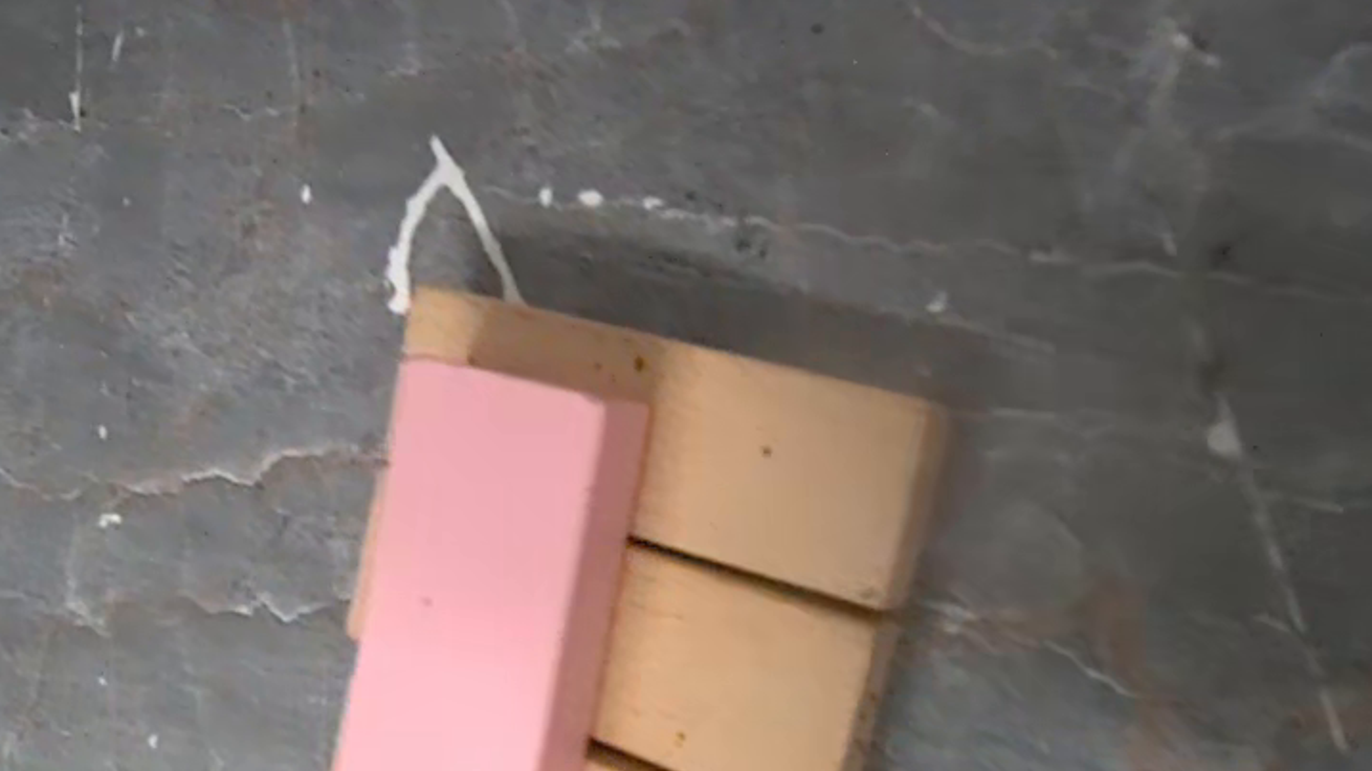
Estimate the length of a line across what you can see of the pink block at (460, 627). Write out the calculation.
True size ≈ 3.2 cm
Edge pixels: (364, 610), (603, 654)
Apparent size = √((603 - 364)² + (654 - 610)²) = 243 px
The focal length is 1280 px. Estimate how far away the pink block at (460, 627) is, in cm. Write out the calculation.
Depth = focal length · true size / apparent size = 1280 · 3.2 / 243 = 16.9 cm
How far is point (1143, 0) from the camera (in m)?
0.15
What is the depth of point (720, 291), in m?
0.18
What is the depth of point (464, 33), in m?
0.19
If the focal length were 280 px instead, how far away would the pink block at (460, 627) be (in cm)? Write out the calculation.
Depth = focal length · true size / apparent size = 280 · 3.2 / 243 = 3.7 cm
